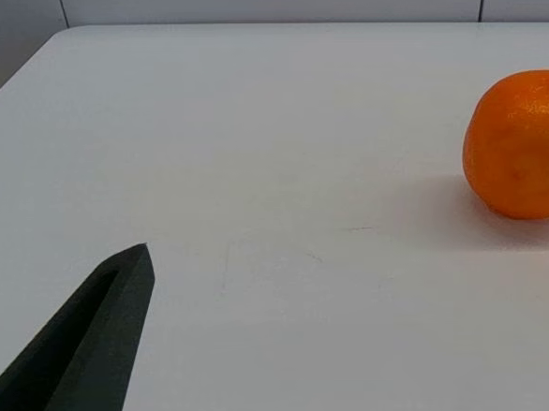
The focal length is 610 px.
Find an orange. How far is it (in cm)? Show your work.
Location: (540, 130)
Edge pixels: (536, 70), (536, 218)
Size in pixels = 218 - 70 = 148 px
Real size ≈ 7.5 cm
Distance from the camera = focal length * real size / size in pixels = 610 * 7.5 / 148 = 30.9 cm
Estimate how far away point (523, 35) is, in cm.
56.1
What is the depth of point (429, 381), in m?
0.252
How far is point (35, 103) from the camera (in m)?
0.457
